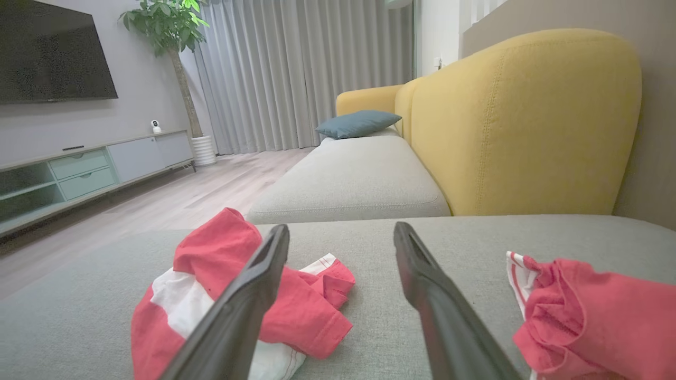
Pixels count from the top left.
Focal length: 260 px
Prompt: How much farther off is the surface at (99, 220) than the surface at (463, 192) (feet)?
Response: The surface at (99, 220) is farther by 3.9 ft.

Prompt: The surface at (114, 138) or the surface at (468, 315): which one is farther away from the camera?
Response: The surface at (114, 138) is farther.

Prompt: Of the two, the surface at (91, 162) and the surface at (262, 96), which one is farther back?
Response: I think the surface at (262, 96).

Prompt: Depth reading at the surface at (302, 60) (feet)?
Response: The camera is 11.4 ft from the surface at (302, 60).

Prompt: Can you estimate how far the surface at (99, 220) is from the surface at (302, 60) (feet)?
Response: Around 9.7 ft.

